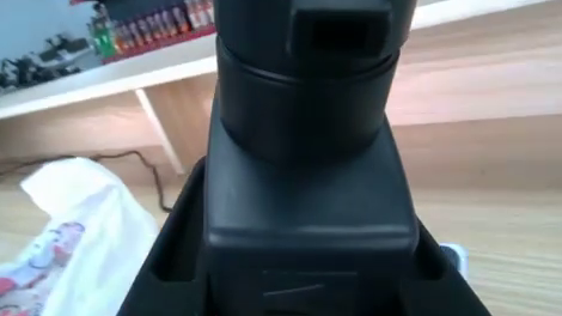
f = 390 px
The camera sees pixel (110, 109) at a depth of 79 centimetres.
The camera sees pixel (194, 204) at a depth of 10 centimetres.
The camera sees pixel (163, 314) at a depth of 7 centimetres.
